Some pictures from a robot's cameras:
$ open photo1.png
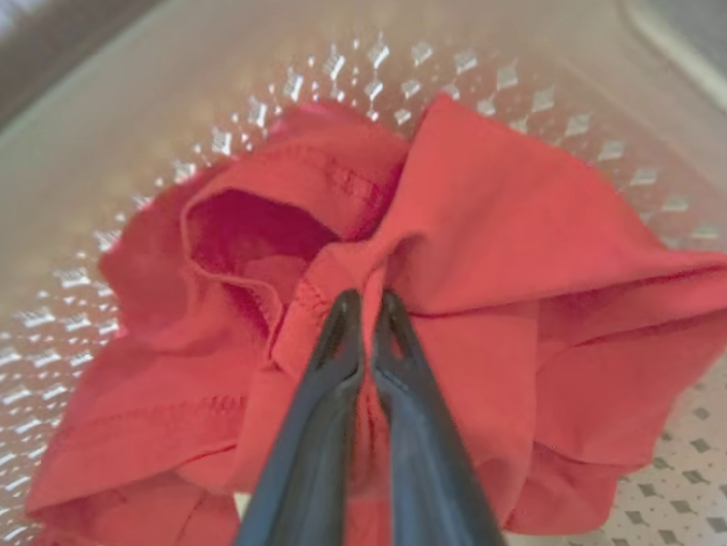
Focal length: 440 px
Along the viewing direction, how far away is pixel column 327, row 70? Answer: ~24.4 cm
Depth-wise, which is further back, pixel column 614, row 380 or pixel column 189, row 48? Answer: pixel column 189, row 48
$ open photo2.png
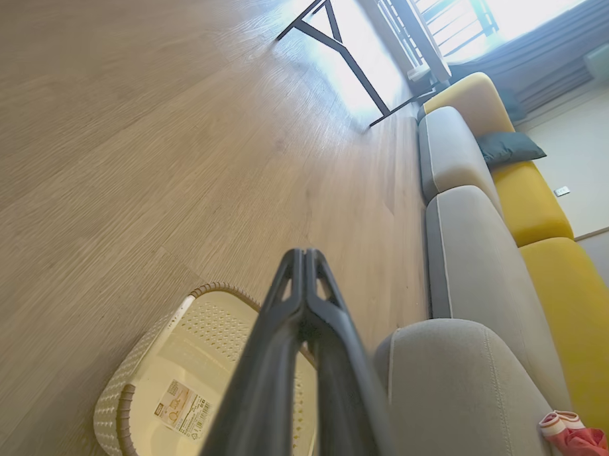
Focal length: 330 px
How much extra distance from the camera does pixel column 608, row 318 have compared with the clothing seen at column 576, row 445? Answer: ~83.0 cm
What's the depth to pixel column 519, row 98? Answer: ~319.4 cm
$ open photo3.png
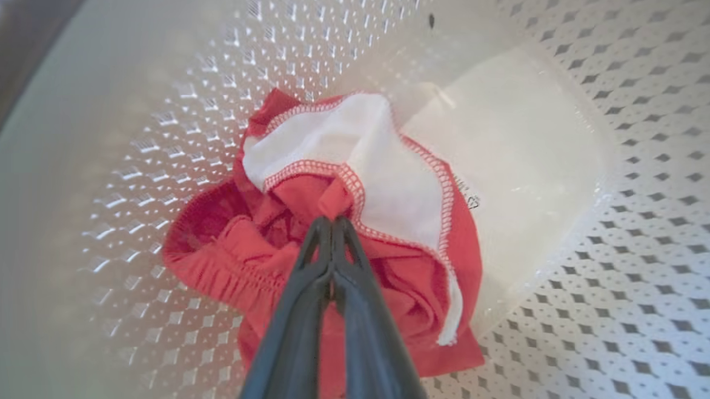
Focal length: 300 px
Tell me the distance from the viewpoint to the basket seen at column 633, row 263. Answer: ~17.0 cm
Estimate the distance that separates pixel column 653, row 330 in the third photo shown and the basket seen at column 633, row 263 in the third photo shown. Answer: ~4.1 cm
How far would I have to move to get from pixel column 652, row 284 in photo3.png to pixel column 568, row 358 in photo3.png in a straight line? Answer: ~5.8 cm
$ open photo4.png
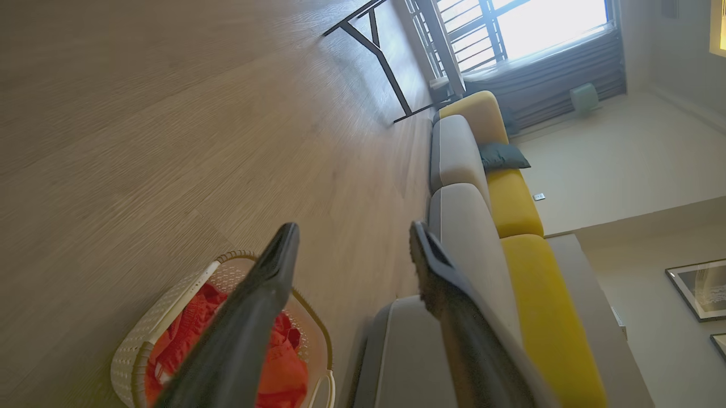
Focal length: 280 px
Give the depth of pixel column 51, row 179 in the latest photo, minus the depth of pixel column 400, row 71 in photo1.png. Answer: 11.8 cm
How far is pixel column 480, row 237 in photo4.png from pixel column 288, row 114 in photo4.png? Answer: ~110.0 cm
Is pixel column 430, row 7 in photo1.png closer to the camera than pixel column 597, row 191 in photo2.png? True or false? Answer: true
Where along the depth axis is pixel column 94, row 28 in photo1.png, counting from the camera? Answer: ~23.7 cm
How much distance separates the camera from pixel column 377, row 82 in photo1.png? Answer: ~24.6 cm
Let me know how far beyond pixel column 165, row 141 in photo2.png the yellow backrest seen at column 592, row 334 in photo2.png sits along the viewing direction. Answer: ~68.7 cm
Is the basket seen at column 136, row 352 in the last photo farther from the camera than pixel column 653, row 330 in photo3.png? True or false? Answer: true
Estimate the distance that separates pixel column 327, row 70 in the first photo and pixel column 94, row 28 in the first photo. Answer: ~13.2 cm
